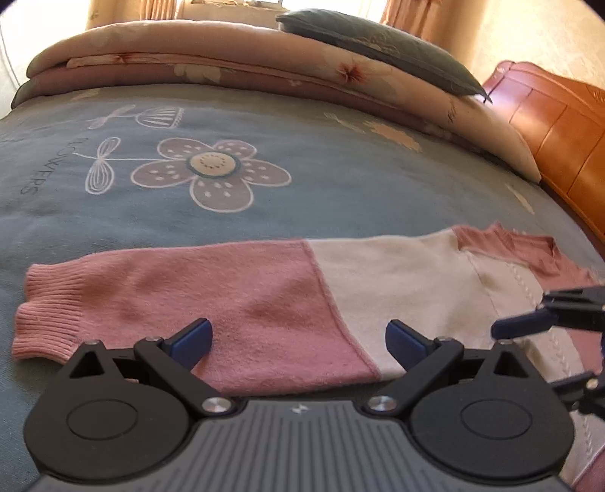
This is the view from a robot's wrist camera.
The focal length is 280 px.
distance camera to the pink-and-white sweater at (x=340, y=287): 19.8 cm
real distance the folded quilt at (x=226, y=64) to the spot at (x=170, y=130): 39.6 cm
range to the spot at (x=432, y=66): 65.1 cm
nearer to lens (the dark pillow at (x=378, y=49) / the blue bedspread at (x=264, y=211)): the blue bedspread
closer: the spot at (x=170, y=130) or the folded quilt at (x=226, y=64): the spot at (x=170, y=130)
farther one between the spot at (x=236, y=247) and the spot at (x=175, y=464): the spot at (x=236, y=247)
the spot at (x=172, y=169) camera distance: 27.4 cm
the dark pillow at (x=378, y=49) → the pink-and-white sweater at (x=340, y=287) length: 77.2 cm
